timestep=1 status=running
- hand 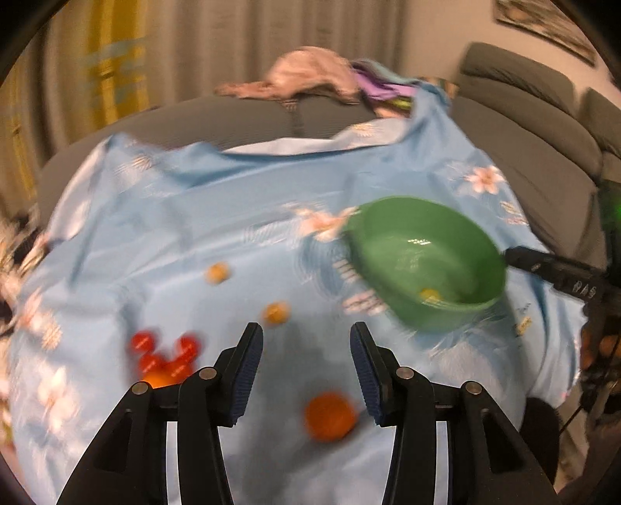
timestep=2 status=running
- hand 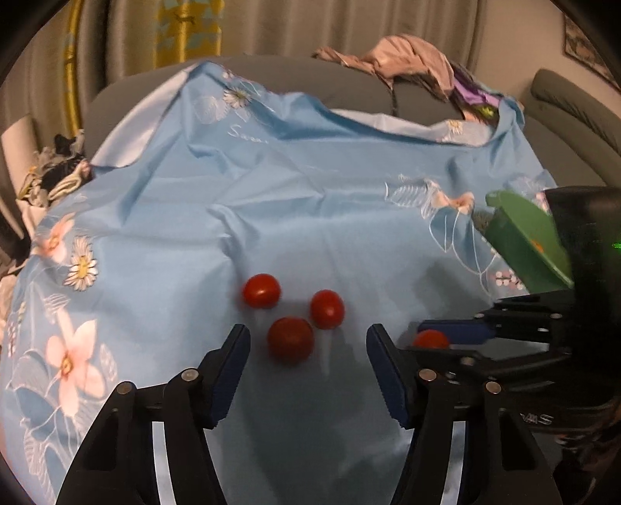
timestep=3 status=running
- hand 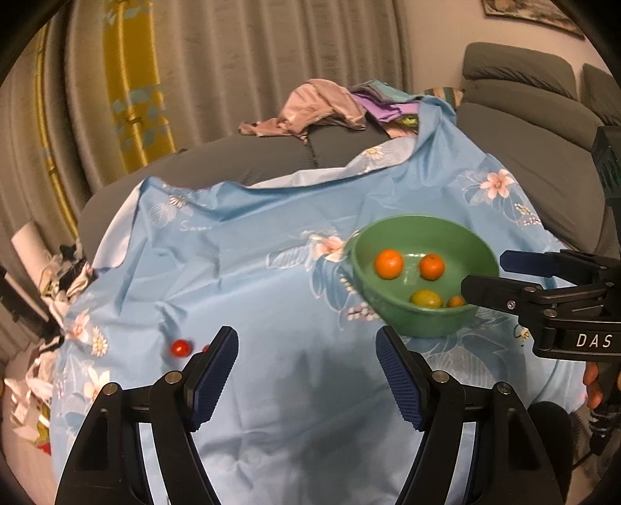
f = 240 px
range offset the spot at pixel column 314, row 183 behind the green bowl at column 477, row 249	34.4 centimeters
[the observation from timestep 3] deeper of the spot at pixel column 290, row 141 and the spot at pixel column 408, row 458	The spot at pixel column 290, row 141
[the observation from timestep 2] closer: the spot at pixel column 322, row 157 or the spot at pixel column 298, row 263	The spot at pixel column 298, row 263
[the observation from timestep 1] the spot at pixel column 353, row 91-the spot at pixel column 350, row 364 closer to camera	The spot at pixel column 350, row 364
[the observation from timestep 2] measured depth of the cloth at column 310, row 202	24.8 centimeters
